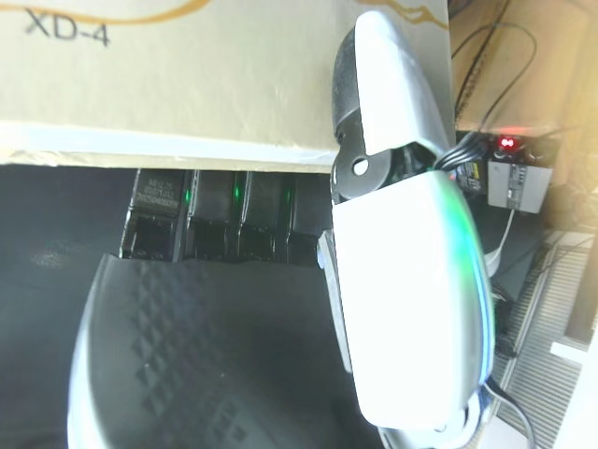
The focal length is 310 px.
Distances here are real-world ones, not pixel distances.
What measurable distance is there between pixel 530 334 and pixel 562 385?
33.1cm

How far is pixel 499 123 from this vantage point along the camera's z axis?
0.51 m

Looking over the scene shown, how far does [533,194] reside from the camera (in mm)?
552

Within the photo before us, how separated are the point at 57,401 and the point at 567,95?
3.329 feet

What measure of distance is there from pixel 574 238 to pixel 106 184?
2385mm

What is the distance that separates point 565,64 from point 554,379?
76.27 inches

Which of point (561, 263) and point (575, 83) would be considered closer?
point (575, 83)

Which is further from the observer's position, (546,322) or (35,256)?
(546,322)

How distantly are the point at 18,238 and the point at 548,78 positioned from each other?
2.883ft

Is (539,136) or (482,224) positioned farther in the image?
(482,224)

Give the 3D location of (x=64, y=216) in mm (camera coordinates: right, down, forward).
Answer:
(-413, -53, 513)

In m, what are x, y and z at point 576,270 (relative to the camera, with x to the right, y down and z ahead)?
(1.591, 0.138, 1.795)

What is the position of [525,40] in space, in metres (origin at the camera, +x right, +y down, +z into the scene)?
(0.366, -0.349, 0.503)

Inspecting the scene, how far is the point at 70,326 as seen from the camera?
550 millimetres

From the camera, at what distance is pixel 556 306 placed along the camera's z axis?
185.2 cm

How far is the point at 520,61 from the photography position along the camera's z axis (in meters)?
0.50

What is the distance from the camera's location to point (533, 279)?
79.19 inches

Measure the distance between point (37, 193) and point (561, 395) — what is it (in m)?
2.39

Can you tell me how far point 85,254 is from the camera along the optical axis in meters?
0.54

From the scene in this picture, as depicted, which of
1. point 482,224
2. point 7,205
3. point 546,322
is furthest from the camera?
point 546,322

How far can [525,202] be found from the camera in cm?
58.9

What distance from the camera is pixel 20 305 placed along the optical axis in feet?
1.63

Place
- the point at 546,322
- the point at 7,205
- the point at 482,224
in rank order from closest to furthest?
the point at 7,205, the point at 482,224, the point at 546,322
